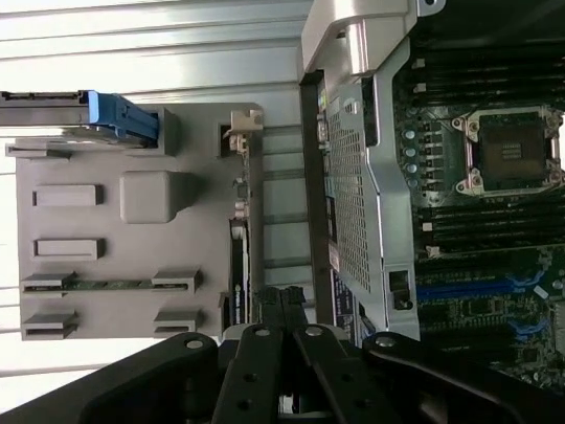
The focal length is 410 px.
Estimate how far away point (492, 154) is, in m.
0.35
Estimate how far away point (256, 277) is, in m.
0.36
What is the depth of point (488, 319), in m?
0.36
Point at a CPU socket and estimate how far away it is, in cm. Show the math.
Location: (512, 149)
Opposite edges: (465, 154), (558, 148)
Size in pixels = sqrt((558 - 465)^2 + (154 - 148)^2) = 93 px
True size: about 8.2 cm
Depth = focal length * true size / size in pixels = 410 * 8.2 / 93 = 36.2 cm
